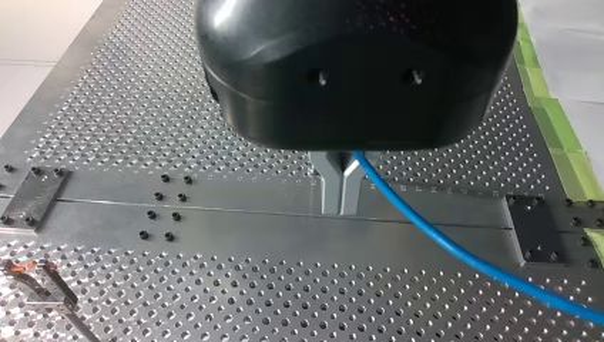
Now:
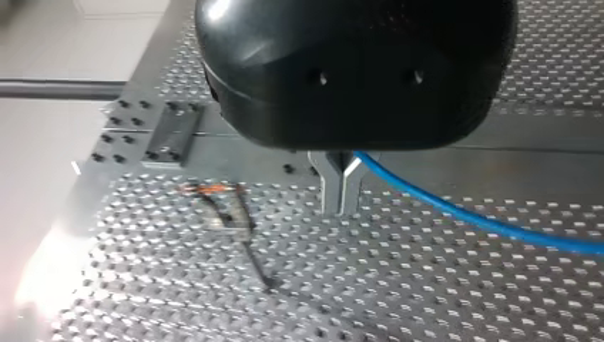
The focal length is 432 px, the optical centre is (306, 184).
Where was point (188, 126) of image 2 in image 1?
[51, 191]
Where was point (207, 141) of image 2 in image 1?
[67, 207]
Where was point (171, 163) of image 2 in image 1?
[26, 228]
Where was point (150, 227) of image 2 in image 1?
out of view
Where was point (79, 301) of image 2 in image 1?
out of view
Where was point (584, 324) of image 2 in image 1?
out of view
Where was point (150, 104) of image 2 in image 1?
[15, 169]
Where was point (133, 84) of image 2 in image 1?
[1, 148]
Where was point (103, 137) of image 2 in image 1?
out of view
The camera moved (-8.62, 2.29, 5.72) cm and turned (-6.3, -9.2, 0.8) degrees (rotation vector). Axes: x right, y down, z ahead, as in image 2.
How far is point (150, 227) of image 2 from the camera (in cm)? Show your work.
In image 1: out of view, so can't triangulate
Estimated depth ≈ 46.8 cm
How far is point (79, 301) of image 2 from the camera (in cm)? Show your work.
In image 1: out of view, so can't triangulate
Estimated depth ≈ 42.9 cm
